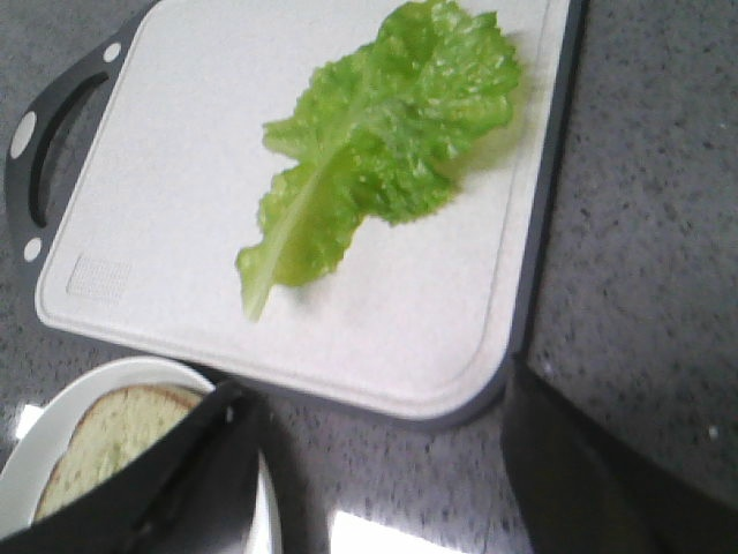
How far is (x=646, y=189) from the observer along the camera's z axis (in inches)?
8.83

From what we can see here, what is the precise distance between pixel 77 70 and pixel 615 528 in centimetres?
45.7

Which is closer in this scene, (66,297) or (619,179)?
(619,179)

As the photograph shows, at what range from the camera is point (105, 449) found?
245 millimetres

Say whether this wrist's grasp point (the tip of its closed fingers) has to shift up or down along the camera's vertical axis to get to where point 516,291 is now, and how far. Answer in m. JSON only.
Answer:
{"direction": "up", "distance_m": 0.021}

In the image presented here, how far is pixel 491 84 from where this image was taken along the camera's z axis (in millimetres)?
239

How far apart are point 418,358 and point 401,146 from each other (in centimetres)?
9.0

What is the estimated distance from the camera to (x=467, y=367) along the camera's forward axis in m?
0.223

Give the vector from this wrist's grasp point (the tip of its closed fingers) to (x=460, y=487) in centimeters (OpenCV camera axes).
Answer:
(3.3, 5.3, 10.0)

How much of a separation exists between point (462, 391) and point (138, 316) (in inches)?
7.38

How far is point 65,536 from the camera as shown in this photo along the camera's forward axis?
0.066m

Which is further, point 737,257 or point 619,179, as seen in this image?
point 619,179

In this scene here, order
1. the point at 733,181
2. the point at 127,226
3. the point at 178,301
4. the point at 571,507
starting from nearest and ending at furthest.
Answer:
the point at 571,507 < the point at 733,181 < the point at 178,301 < the point at 127,226

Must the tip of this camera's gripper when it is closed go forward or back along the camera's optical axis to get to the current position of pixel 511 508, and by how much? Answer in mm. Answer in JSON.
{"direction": "forward", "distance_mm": 90}

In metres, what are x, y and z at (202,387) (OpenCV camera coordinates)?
(-0.074, 0.056, 0.257)

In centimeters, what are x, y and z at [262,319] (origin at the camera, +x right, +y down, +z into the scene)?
(-5.0, 2.7, 27.6)

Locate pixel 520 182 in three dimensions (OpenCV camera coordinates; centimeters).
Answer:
(6.6, -3.4, 24.1)

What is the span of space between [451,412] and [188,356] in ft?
0.460

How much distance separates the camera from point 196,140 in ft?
1.131

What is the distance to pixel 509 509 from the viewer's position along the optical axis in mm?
206

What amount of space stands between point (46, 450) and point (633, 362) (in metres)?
0.288

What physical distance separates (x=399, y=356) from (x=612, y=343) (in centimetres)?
8.2

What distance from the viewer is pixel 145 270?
32.4 cm

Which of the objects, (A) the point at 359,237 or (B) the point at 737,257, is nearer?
(B) the point at 737,257

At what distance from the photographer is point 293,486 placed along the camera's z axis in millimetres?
246

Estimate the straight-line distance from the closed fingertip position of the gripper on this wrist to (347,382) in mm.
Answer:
130

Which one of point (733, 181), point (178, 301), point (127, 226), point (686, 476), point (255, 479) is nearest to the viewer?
point (255, 479)
